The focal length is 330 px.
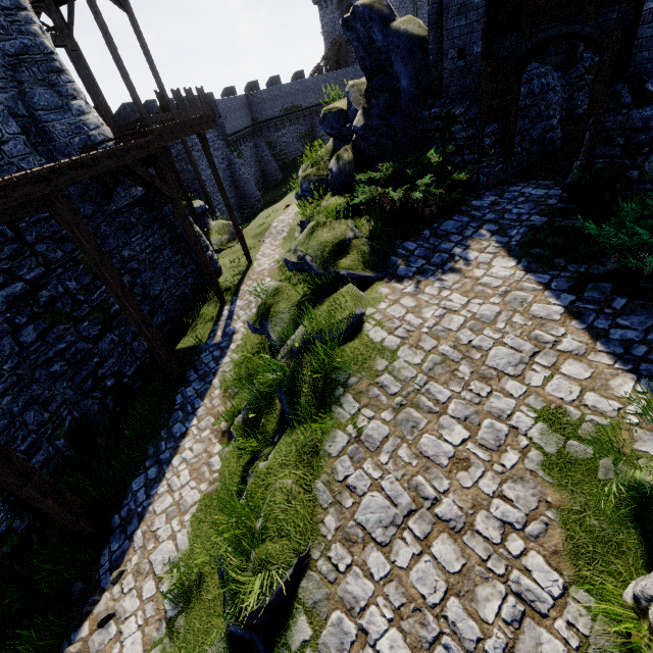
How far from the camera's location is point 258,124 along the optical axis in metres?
34.6

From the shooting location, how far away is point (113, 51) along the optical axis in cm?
1537

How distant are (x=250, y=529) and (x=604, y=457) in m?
4.24

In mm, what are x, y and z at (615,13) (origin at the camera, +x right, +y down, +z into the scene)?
(5195, -5616, 5863)

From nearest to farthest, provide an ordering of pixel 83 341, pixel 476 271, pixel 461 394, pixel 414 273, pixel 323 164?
1. pixel 461 394
2. pixel 476 271
3. pixel 414 273
4. pixel 83 341
5. pixel 323 164

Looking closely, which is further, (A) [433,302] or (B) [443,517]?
(A) [433,302]

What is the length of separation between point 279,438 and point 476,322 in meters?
3.81

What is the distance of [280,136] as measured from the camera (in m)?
36.8

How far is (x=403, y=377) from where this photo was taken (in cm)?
504

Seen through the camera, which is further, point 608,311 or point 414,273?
point 414,273

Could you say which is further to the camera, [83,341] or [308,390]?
[83,341]

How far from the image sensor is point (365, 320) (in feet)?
19.9

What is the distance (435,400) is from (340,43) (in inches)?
1971

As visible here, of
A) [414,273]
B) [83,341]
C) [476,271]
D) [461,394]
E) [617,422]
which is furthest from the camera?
[83,341]

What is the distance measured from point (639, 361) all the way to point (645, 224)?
1.84 metres

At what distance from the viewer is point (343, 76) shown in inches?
1513

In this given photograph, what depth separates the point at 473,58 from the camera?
7.57 metres

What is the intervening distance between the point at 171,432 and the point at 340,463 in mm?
5510

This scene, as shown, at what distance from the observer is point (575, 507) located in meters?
3.46

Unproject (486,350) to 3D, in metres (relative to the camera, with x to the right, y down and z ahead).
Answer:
(2.43, 0.36, 4.97)

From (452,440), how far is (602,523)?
1573 millimetres

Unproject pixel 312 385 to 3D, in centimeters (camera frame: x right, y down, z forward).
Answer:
(-23, 100, 554)

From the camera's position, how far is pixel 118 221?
1081 centimetres
